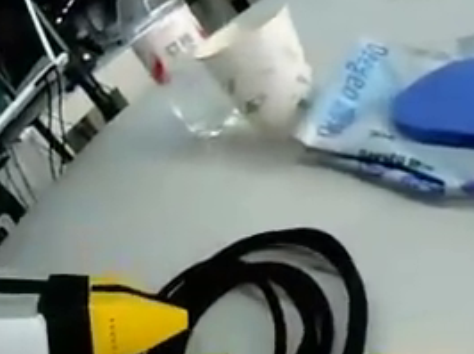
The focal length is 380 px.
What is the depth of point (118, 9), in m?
0.255
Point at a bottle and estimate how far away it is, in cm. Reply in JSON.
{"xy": [159, 27], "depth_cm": 25.5}
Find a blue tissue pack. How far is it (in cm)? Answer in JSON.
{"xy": [353, 125], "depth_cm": 21.6}
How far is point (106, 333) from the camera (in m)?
0.131
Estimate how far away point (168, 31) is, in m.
0.259
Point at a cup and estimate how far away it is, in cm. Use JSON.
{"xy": [259, 63], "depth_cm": 21.6}
